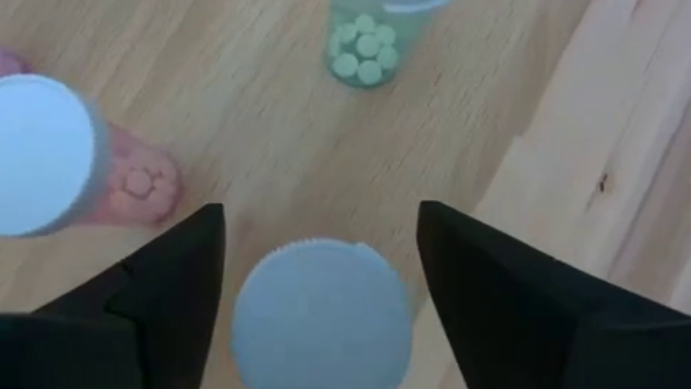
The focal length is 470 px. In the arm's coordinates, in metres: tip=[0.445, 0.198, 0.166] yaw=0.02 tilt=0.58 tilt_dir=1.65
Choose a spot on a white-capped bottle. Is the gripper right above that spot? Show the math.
White-capped bottle: pixel (320, 319)
Spot straight below the gripper: (318, 228)
Gap right in the image: about -0.003 m
Gap up in the image: about -0.015 m
Image right, in the arm's axes = (cos(yaw), sin(yaw)) = (cos(0.02), sin(0.02)) = (1.000, 0.020)
Image up, in the arm's axes = (-sin(yaw), cos(yaw)) = (-0.020, 1.000)
Move = gap right * image right + gap up * image up = -0.003 * (1.000, 0.020) + (-0.015) * (-0.020, 1.000) = (-0.003, -0.015) m
New position = tip + move = (0.445, 0.198) + (-0.003, -0.015) = (0.442, 0.183) m
Distance to move = sqrt((-0.003)^2 + (-0.015)^2) = 0.015 m
Lined up (within 0.02 m)? 0.015 < 0.02, so yes
